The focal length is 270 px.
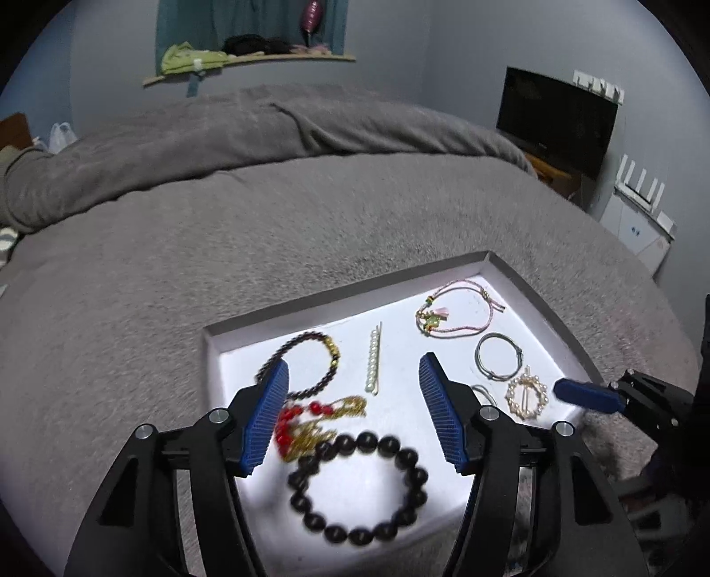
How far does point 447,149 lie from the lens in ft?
2.106

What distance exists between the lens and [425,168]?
541 mm

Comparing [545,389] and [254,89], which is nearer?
[545,389]

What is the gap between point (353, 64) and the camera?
1.598m

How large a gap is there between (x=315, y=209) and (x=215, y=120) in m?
0.428

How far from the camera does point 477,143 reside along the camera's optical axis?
65.5 cm

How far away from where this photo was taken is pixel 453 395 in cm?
8.7

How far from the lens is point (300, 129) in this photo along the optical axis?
1.693 feet

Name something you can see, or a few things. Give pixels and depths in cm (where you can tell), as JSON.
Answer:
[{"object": "pearl brooch", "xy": [528, 397], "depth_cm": 18.4}, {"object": "black screen", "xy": [555, 120], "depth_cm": 90.5}, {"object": "black bead bracelet", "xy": [360, 484]}, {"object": "dark red bead bracelet", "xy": [306, 364]}, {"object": "white tray", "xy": [337, 293], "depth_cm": 22.5}, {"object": "pearl hair pin", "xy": [373, 364], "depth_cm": 20.9}]

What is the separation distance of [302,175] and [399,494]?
49.8 cm

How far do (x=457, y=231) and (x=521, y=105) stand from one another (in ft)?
4.689

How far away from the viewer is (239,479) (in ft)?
0.457

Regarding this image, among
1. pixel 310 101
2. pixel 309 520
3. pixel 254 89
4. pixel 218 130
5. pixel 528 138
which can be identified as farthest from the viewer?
pixel 528 138

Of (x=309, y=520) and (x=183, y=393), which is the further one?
(x=183, y=393)

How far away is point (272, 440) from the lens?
0.163 meters

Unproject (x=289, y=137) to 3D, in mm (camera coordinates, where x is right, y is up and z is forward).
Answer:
(-145, 342, 518)

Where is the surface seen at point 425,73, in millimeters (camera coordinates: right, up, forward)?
(635, 1991, 1815)

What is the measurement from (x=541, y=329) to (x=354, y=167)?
17.62 inches
